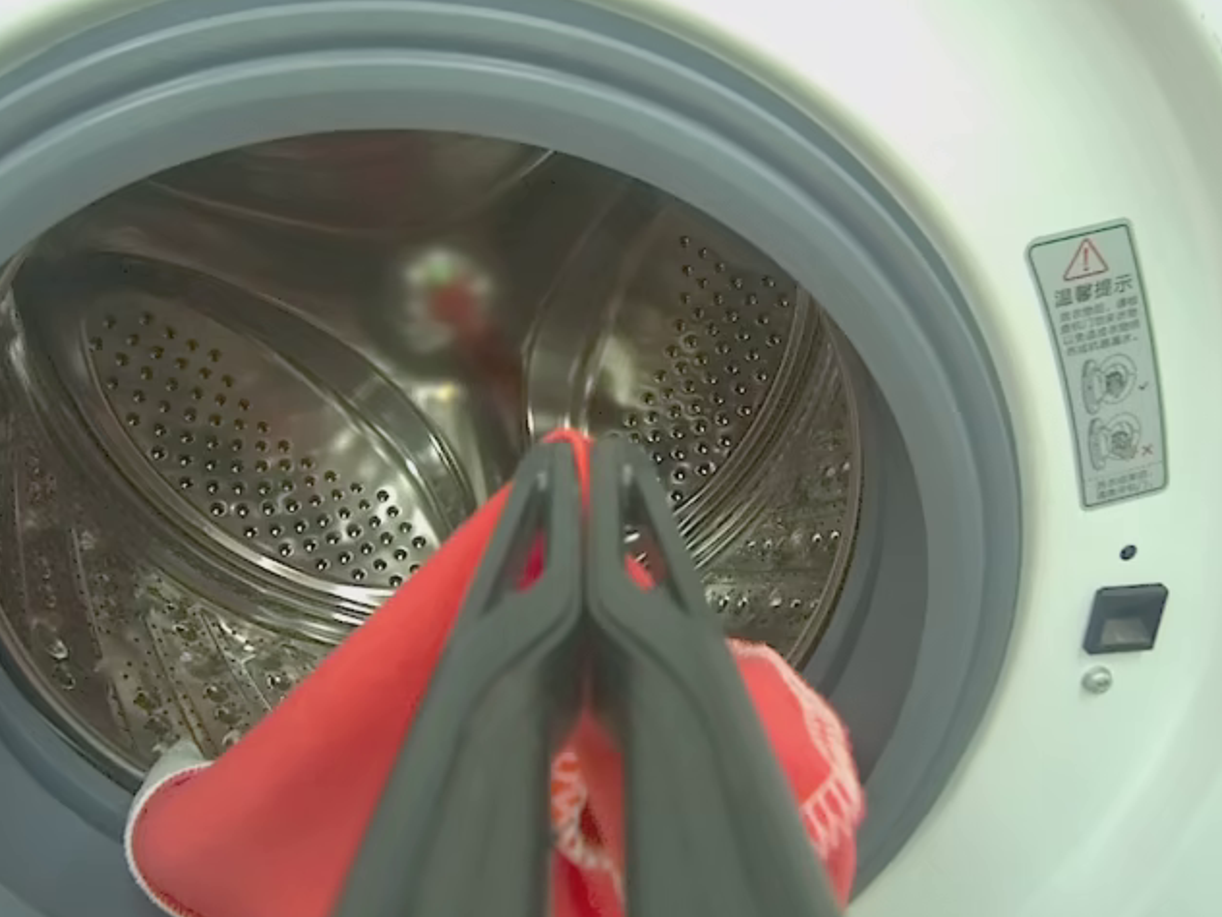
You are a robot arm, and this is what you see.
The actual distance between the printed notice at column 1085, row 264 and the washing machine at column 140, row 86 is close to 23 centimetres.
